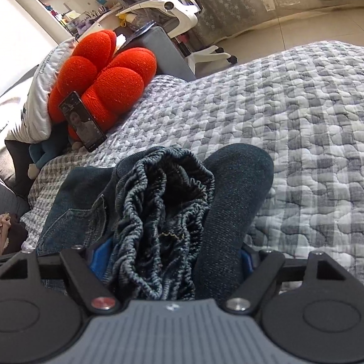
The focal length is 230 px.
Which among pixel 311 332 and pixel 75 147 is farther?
pixel 75 147

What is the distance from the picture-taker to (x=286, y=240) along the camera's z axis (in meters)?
0.169

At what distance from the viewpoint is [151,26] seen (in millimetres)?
707

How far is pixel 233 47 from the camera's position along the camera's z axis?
5.012 ft

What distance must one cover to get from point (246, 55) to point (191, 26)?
18.20 inches

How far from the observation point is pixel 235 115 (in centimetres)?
31.0

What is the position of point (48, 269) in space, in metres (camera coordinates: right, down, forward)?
(-0.052, 0.035, 0.075)

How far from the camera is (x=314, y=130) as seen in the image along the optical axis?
0.703ft

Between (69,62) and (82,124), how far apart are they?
7.73 inches

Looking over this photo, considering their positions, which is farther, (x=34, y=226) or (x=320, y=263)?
(x=34, y=226)

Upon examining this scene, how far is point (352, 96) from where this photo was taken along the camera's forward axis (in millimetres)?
210

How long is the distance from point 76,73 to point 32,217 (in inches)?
17.71

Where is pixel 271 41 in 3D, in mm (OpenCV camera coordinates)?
(634, -976, 1298)

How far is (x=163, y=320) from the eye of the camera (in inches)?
1.99

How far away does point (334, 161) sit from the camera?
0.183 m

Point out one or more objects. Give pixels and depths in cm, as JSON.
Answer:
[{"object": "white office chair", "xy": [169, 0], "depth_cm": 94.5}]

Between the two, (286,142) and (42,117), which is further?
(42,117)

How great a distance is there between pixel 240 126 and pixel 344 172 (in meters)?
0.153
